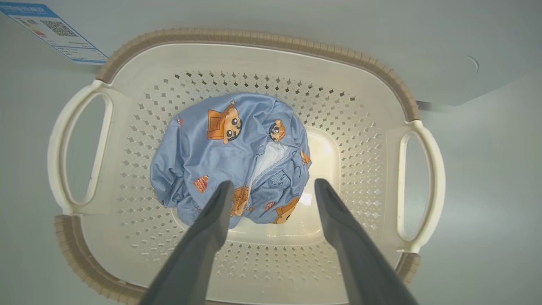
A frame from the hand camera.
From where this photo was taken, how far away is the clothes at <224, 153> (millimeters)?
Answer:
258 millimeters.
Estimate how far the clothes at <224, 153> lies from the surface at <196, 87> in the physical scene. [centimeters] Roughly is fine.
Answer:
8 centimeters.
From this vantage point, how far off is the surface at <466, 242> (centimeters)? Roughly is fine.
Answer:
38 centimeters.
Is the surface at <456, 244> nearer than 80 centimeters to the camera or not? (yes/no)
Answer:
Yes.
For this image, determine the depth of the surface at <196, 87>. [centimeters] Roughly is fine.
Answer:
24 centimeters.
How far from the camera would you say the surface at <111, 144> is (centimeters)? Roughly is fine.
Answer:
19 centimeters.
